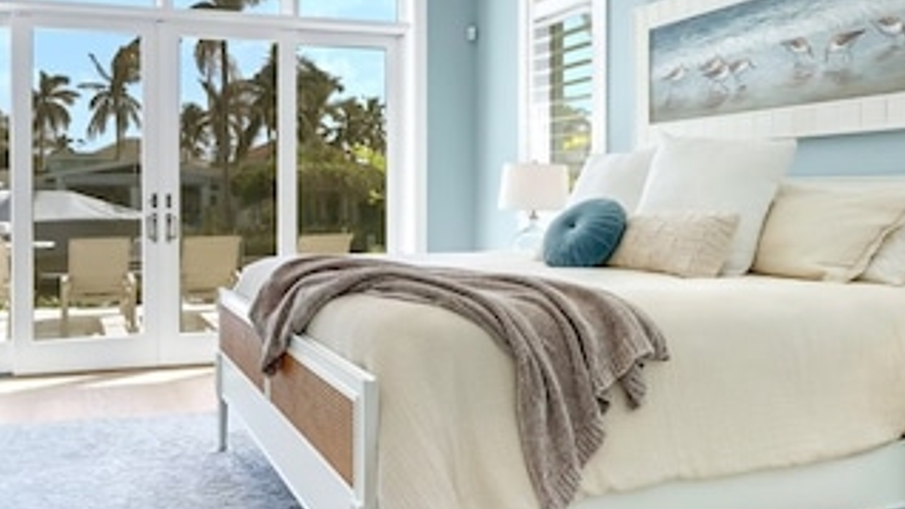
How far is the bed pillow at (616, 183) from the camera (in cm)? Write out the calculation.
Opposite edges: (569, 203), (653, 149)
Real size ≈ 40.2 cm
Size in the image = √((653 - 569)² + (203 - 149)²) = 100 px
Focal length ≈ 850 px
Depth = focal length × real size / size in the image = 850 × 40.2 / 100 = 341.7 cm
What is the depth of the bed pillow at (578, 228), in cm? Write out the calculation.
Opposite edges: (544, 233), (625, 233)
Real size ≈ 28.9 cm
Size in the image = 625 - 544 = 81 px
Depth = focal length × real size / size in the image = 850 × 28.9 / 81 = 303.3 cm
